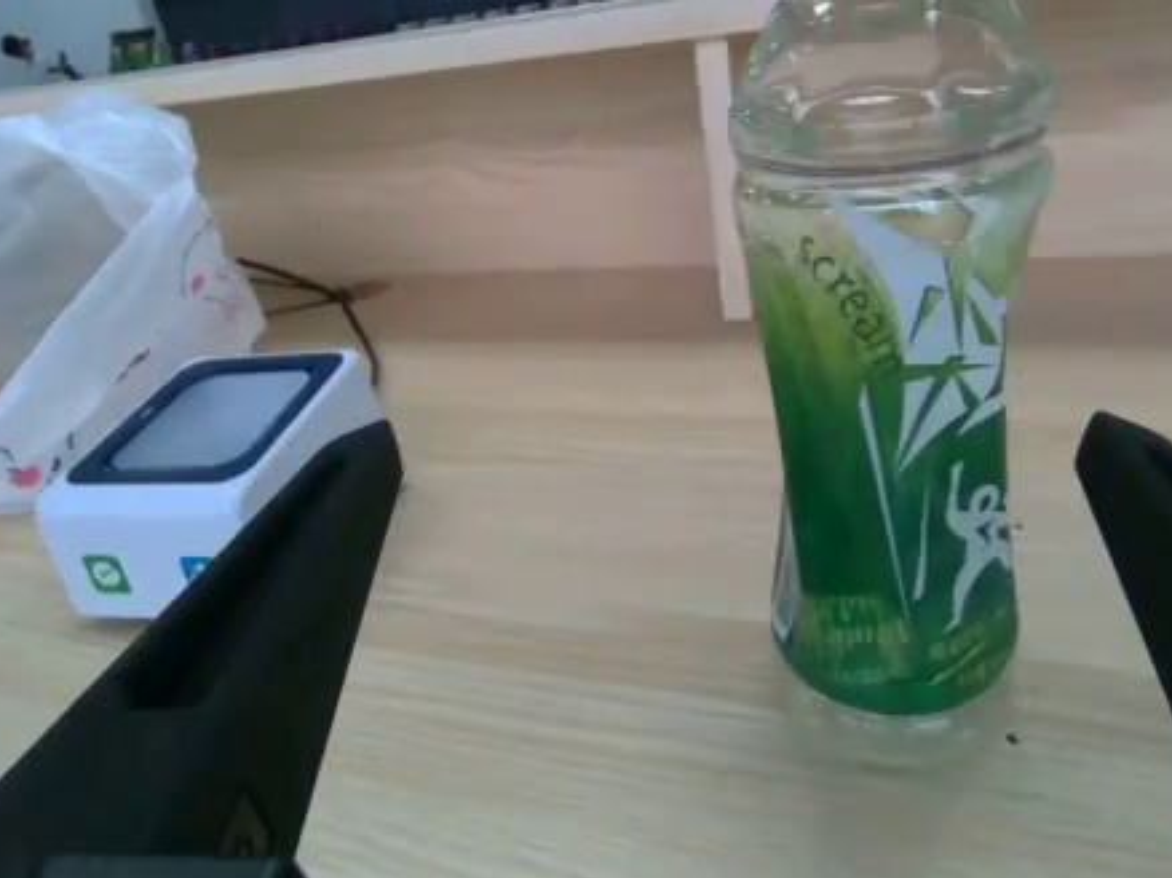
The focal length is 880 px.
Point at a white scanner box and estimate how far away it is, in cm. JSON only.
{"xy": [202, 483], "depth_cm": 32.1}
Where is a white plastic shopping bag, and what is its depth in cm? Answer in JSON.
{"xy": [60, 199], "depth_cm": 58.9}
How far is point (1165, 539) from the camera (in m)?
0.099
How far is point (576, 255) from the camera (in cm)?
65.5
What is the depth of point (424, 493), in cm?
41.7
